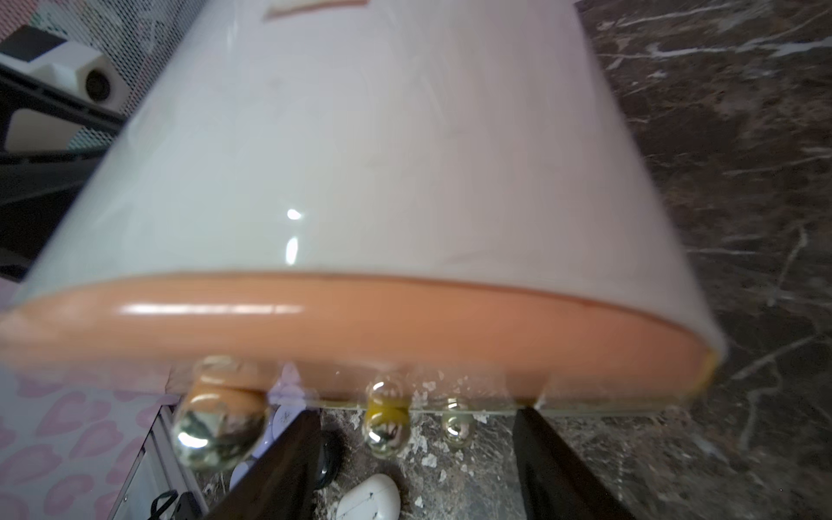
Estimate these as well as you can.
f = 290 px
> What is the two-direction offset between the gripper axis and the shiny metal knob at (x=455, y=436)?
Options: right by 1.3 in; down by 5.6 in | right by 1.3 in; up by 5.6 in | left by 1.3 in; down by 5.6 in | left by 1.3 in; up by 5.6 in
right by 1.3 in; down by 5.6 in
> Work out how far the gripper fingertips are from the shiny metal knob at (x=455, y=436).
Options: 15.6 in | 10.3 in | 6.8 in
6.8 in
